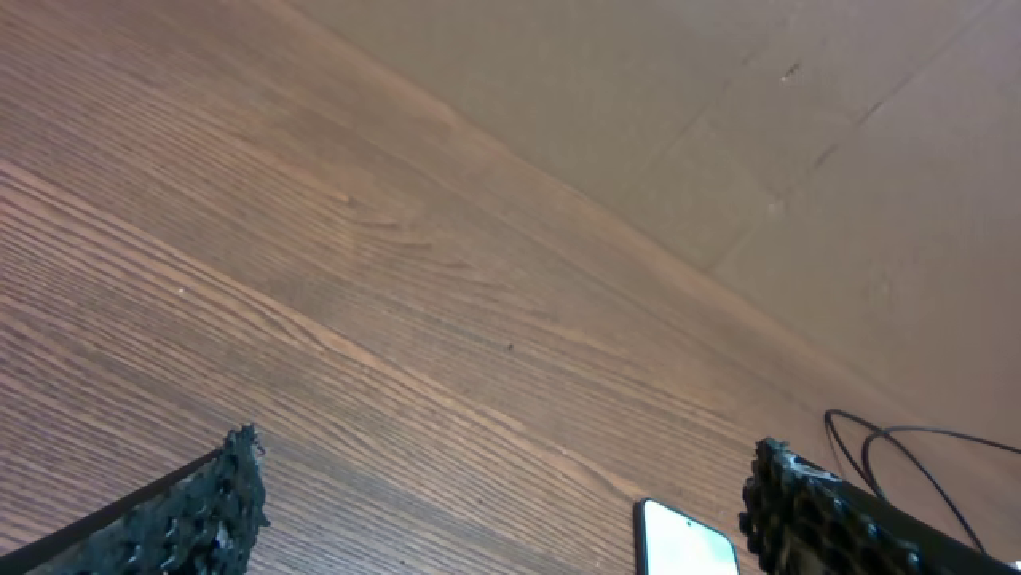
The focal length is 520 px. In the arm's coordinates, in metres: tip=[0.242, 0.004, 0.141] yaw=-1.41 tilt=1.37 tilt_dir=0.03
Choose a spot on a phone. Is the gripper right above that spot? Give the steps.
Phone: at (685, 545)
Going straight down, the gripper lands: below the image
Gap right in the image ≈ 0.217 m
Gap up in the image ≈ 0.089 m
Image right, in the arm's axes = (cos(yaw), sin(yaw)) = (cos(-1.41), sin(-1.41)) = (0.160, -0.987)
Image up, in the arm's axes = (-sin(yaw), cos(yaw)) = (0.987, 0.160)
Move = gap right × image right + gap up × image up = 0.217 × (0.160, -0.987) + 0.089 × (0.987, 0.160) = (0.123, -0.200) m
Goal = tip + move = (0.242, 0.004) + (0.123, -0.200) = (0.365, -0.196) m
Length of the move = √(0.123² + (-0.200)²) = 0.235 m
Lined up (within 0.02 m)? 0.235 ≥ 0.02, so no
